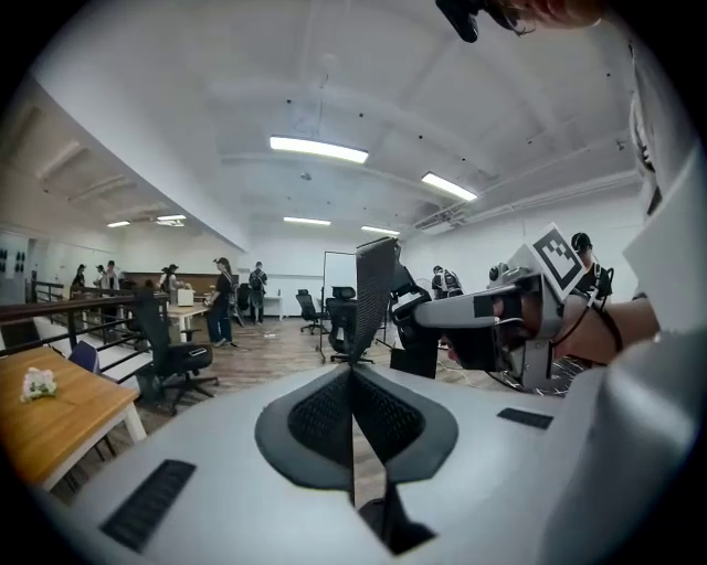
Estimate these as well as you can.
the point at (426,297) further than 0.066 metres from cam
Yes.
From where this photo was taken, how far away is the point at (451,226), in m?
3.92 metres.
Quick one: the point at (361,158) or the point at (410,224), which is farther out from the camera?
The point at (410,224).
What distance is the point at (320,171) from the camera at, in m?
2.83 metres.
